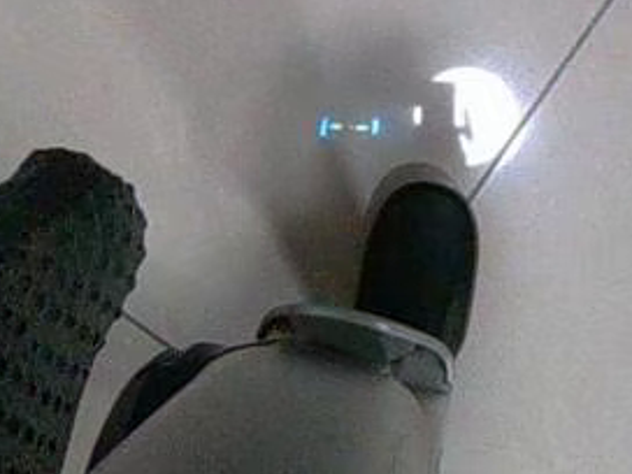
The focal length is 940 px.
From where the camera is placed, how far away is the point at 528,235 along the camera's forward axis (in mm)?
585

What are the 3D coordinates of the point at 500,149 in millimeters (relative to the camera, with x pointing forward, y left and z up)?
(579, -115, 54)

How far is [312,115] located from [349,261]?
0.095m

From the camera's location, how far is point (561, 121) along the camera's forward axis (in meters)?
0.572

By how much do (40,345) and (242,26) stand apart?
20.53 inches

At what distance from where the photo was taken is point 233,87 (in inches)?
23.32

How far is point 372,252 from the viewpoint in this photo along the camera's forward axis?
56.7cm

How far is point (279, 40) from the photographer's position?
0.584 meters

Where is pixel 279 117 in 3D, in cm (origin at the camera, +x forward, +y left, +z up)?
(59.3, 2.2, 7.6)

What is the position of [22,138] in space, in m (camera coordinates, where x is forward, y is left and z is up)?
(0.605, 0.185, 0.063)

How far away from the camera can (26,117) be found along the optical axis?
23.73 inches

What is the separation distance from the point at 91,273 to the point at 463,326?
47.9 cm

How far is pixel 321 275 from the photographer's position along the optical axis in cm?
60.3

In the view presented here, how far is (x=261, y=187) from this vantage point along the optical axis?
0.601m

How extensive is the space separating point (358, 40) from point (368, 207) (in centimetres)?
10.5

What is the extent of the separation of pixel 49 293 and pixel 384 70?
511 millimetres

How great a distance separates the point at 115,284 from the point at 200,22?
19.86 inches

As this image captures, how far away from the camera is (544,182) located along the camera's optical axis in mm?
579
